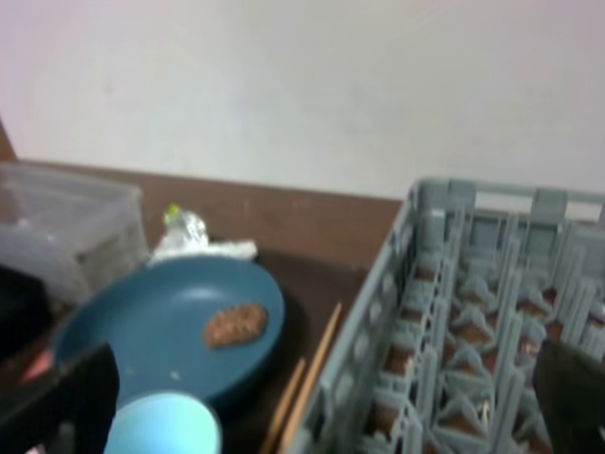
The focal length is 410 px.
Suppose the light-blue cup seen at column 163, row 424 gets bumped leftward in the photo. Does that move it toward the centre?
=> no
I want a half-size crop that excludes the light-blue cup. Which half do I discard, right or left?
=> left
